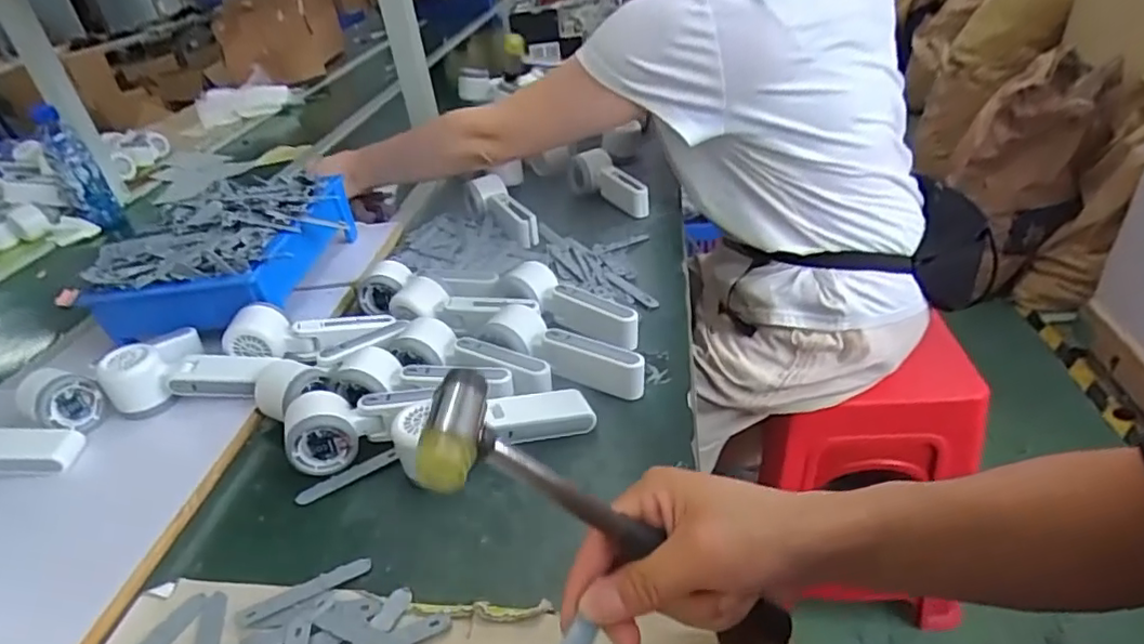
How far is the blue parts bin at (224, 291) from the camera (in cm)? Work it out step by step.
Opposite edges: (103, 331), (354, 216)
True size ~ 34.5 cm
Apparent size = sqrt((354 - 103)**2 + (331 - 216)**2) = 276 px
Focal length ~ 650 px
Depth = focal length * true size / apparent size = 650 * 34.5 / 276 = 81.2 cm
